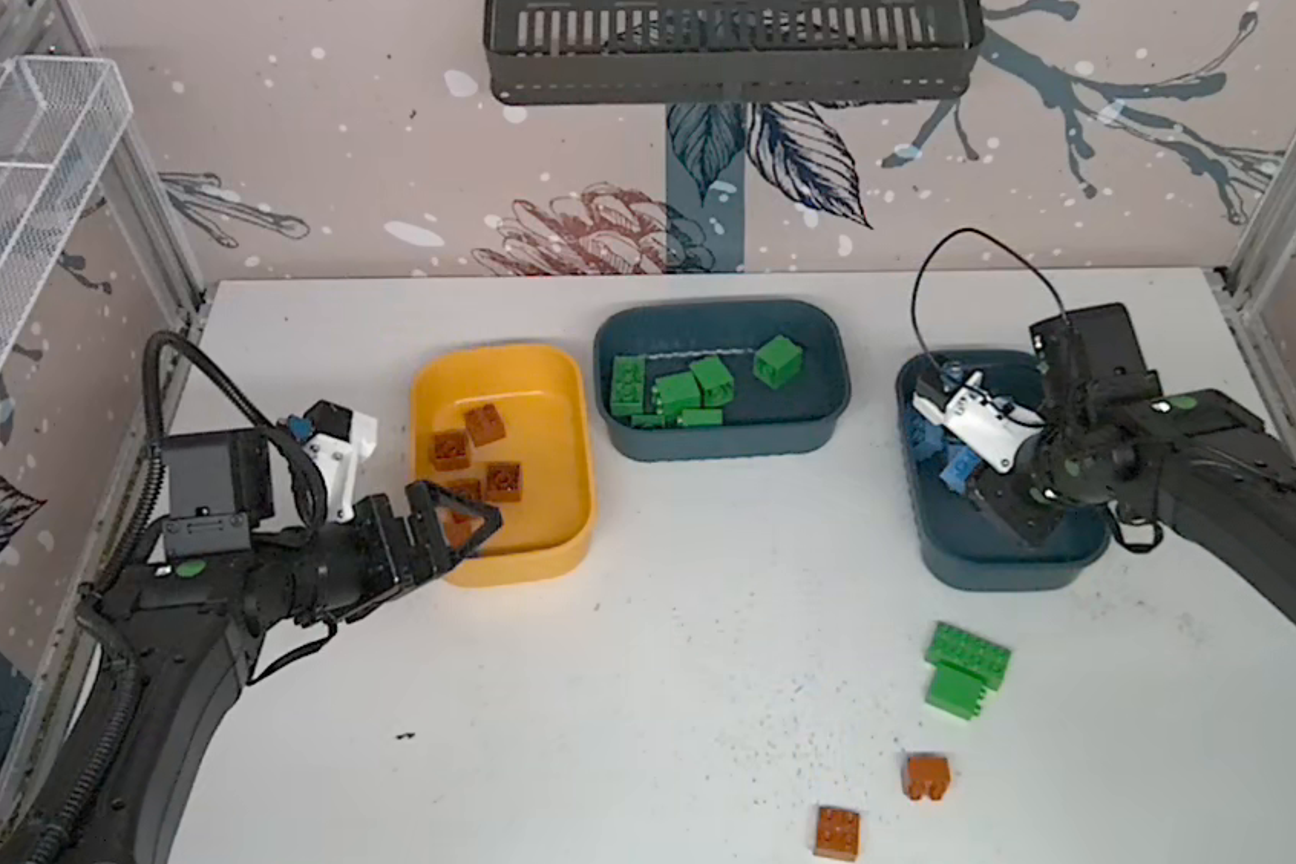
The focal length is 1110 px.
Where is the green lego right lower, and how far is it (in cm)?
(953, 691), 92.6 cm
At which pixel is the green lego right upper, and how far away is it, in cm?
(965, 651), 94.2 cm
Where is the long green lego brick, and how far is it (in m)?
(628, 371), 1.144 m
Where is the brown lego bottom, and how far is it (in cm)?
(838, 832), 84.0 cm
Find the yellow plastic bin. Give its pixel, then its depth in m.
(509, 425), 1.116 m
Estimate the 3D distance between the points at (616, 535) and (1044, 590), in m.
0.390
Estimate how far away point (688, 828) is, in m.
0.865
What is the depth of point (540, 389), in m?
1.124
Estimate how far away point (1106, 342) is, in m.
0.726
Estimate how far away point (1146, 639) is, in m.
0.964
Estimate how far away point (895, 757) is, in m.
0.895
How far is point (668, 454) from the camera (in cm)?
109.5
